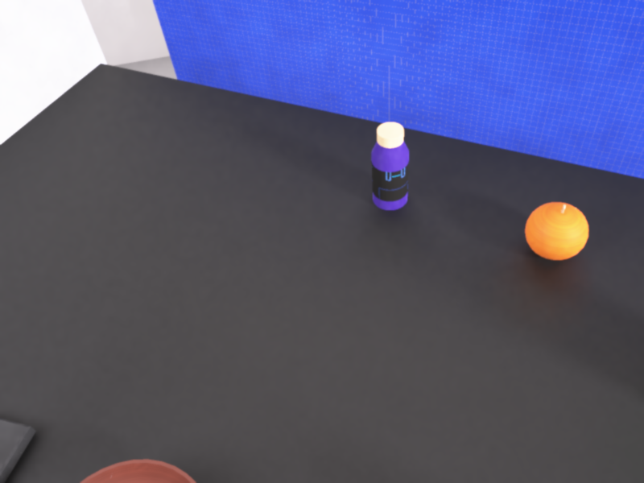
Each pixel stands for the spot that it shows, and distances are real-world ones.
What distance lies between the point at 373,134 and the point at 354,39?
25.1cm

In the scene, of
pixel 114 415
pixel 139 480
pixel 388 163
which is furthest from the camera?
pixel 388 163

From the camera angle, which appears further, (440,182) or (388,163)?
(440,182)

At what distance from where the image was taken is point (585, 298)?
60.3cm

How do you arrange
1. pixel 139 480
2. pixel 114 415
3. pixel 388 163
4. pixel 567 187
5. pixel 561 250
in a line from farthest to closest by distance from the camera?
pixel 567 187, pixel 388 163, pixel 561 250, pixel 114 415, pixel 139 480

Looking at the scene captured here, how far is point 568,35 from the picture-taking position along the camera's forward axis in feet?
2.677

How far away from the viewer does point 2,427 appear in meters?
0.547

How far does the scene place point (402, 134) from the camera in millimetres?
641

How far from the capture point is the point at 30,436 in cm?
54.9

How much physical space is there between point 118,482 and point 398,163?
42.9 cm

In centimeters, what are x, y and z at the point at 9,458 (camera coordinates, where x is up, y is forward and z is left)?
(-19.9, 52.6, 28.7)

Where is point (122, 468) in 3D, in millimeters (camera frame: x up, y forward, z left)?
(-193, 488, 170)

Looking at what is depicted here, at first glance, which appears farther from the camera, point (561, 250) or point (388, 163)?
point (388, 163)

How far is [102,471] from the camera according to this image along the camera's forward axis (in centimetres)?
48.5

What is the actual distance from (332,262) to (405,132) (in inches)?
9.95

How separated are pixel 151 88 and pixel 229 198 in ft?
1.037

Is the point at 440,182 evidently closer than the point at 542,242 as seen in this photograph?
No

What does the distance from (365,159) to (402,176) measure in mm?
114

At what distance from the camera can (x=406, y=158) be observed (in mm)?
661

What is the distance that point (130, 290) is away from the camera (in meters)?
0.664

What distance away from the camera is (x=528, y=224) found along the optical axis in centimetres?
62.7

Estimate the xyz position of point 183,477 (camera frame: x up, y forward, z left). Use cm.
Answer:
(-19.7, 47.7, 11.5)

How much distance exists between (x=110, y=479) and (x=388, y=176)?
0.421 metres
